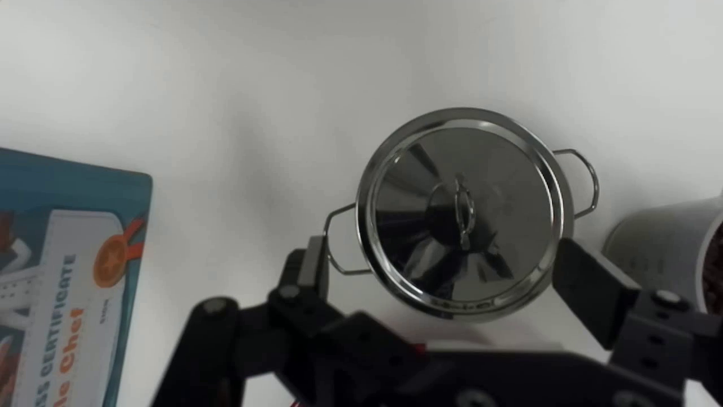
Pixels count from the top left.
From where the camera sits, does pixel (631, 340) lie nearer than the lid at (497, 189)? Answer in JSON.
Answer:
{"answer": true}
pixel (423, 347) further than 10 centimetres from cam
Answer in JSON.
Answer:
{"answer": true}
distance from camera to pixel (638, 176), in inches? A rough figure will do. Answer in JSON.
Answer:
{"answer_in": 10}
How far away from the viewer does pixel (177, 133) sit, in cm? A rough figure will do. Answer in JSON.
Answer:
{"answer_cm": 27}
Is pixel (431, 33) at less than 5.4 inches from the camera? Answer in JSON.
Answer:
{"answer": false}
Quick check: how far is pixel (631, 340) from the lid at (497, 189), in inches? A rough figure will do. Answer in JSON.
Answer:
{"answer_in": 4}
